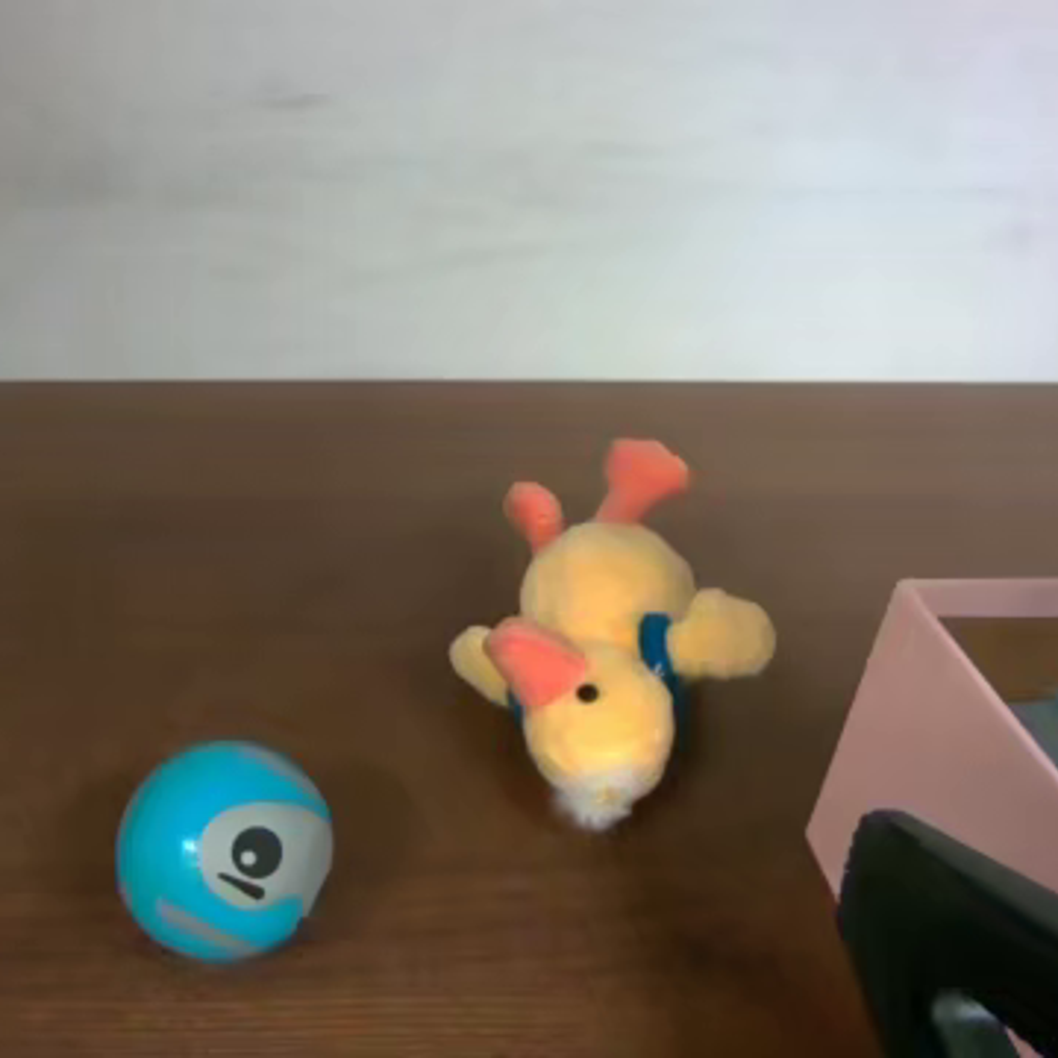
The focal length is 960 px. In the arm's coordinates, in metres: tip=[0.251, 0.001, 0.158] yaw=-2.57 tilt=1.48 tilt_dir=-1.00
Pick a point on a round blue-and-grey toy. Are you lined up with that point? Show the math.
Round blue-and-grey toy: at (224, 839)
Going straight down, the gripper lands: below the image
Error right in the image ≈ -0.041 m
Error up in the image ≈ 0.103 m
Image right, in the arm's axes = (cos(yaw), sin(yaw)) = (cos(-2.57), sin(-2.57)) = (-0.841, -0.541)
Image up, in the arm's axes = (-sin(yaw), cos(yaw)) = (0.541, -0.841)
Move = error right · image right + error up · image up = -0.041 · (-0.841, -0.541) + 0.103 · (0.541, -0.841) = (0.090, -0.064) m
Goal = tip + move = (0.251, 0.001) + (0.090, -0.064) = (0.341, -0.063) m
Length of the move = √(0.090² + (-0.064)²) = 0.110 m
Lined up (within 0.02 m)? 0.110 ≥ 0.02, so no
